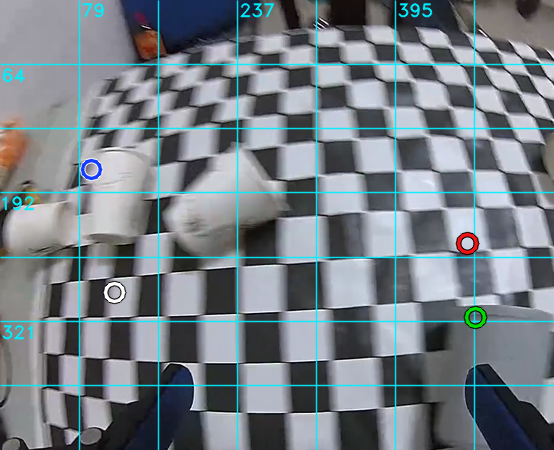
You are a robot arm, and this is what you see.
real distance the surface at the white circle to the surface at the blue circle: 0.21m.
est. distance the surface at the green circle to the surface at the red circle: 0.11m.
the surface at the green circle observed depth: 0.21m.
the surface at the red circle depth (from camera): 0.30m.
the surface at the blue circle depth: 0.45m.
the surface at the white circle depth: 0.36m.
